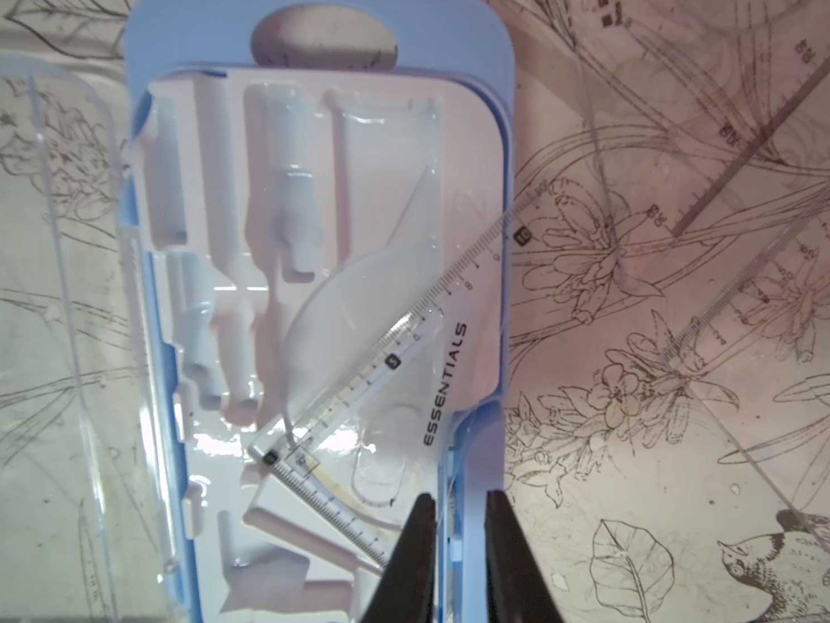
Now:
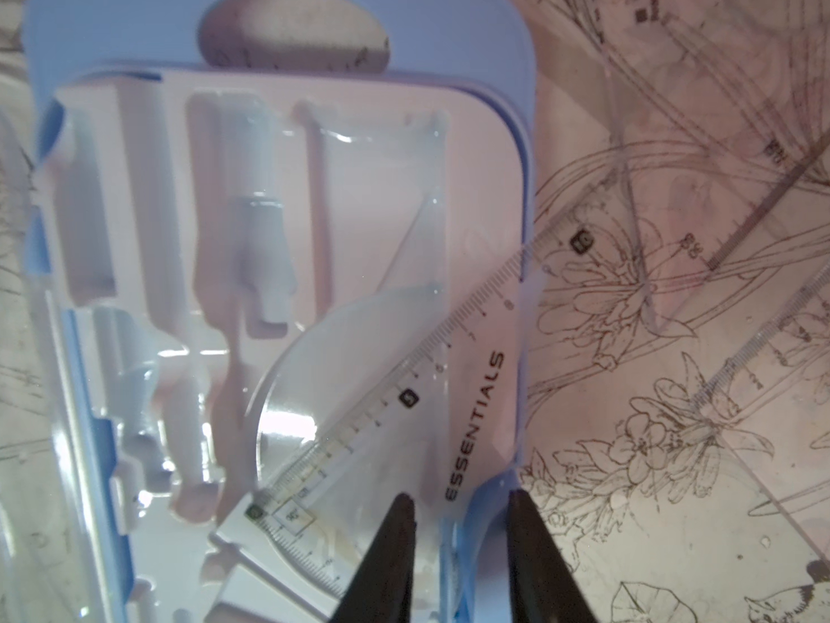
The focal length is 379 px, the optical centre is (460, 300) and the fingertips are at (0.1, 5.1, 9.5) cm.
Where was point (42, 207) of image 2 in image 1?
[134, 173]
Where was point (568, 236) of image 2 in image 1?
[547, 205]
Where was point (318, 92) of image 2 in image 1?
[342, 83]
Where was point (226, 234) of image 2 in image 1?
[269, 197]
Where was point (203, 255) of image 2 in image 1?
[252, 212]
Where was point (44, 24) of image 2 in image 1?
[138, 38]
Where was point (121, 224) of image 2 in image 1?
[192, 187]
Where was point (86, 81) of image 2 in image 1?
[170, 76]
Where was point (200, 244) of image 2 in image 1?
[250, 203]
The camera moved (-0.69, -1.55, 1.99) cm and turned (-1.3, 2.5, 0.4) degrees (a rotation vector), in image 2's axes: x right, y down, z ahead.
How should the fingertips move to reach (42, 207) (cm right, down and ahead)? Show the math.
In image 1: (134, 173)
Lens distortion: small
With the camera's turn undone = (134, 173) rotated by (1.3, -2.5, -0.4) degrees = (100, 160)
Disparity in x = 100 - 42 = 58 px
Pixels from centre = 100 - 460 = -360 px
Depth = (focal length × move right - pixels from centre × move ahead) / disparity = (379 × (-0.69) - (-360) × 1.99) / 58 = (-261.51 - (-716.4)) / 58 = 454.89 / 58 = 7.8 cm
Right of the camera = (x - centre x) × depth / focal length = (42 - 460) × 7.8 / 379 = -8.6 cm
Down from the camera = (y - centre y) × depth / focal length = (207 - 300) × 7.8 / 379 = -1.9 cm
Offset = (right, down, depth) - fingertips = (-8.6, -1.9, 7.8) - (0.1, 5.1, 9.5) = (-8.7, -7.0, -1.7) cm
Between the fingers? no
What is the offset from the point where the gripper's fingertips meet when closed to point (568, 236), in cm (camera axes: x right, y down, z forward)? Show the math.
In image 1: (547, 205)
Lens distortion: small, but non-square pixels can throw off triangulation
Depth ≈ 10.6 cm
Right of the camera = (x - centre x) × depth / focal length = (568 - 460) × 10.6 / 379 = 3.0 cm
Down from the camera = (y - centre y) × depth / focal length = (236 - 300) × 10.6 / 379 = -1.8 cm
Offset = (right, down, depth) - fingertips = (3.0, -1.8, 10.6) - (0.1, 5.1, 9.5) = (2.9, -6.9, 1.1) cm
Between the fingers? no
